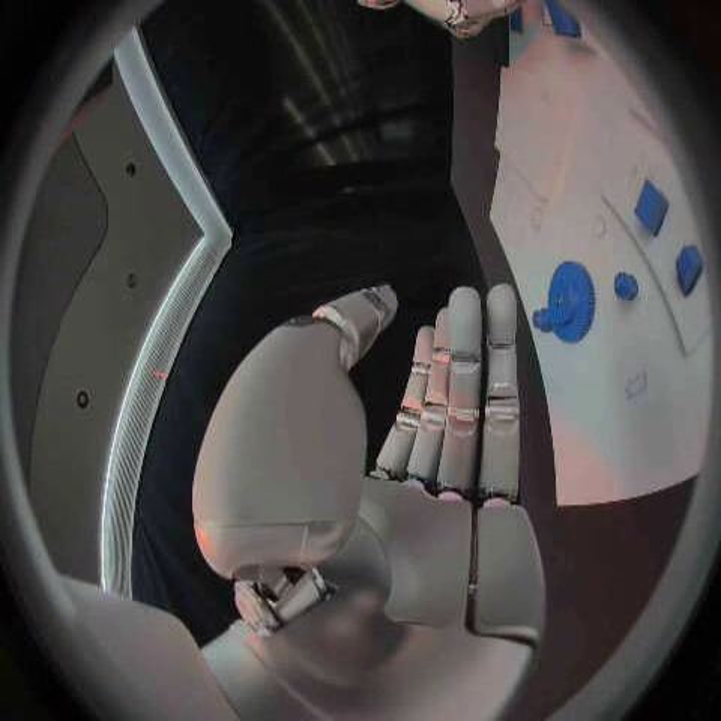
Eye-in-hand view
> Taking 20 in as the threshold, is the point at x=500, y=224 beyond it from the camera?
No
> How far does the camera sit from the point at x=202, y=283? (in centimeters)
97.8
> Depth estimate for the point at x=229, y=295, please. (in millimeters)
921
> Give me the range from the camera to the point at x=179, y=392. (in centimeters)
77.1
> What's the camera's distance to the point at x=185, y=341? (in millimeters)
893
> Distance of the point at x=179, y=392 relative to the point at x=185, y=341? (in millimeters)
260
